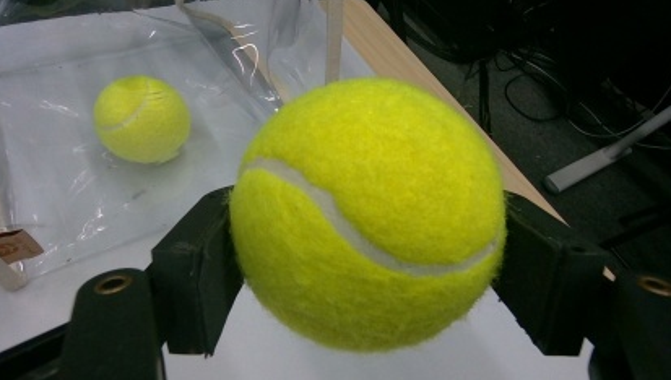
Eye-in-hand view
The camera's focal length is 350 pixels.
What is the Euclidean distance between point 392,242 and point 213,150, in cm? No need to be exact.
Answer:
Approx. 28 cm
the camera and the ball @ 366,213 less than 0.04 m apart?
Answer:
No
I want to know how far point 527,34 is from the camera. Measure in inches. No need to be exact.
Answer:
Approx. 65 in
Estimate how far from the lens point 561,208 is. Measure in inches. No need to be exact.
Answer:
Approx. 48 in
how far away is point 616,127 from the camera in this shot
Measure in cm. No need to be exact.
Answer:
Approx. 149 cm
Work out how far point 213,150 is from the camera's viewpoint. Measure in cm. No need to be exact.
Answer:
Approx. 31 cm
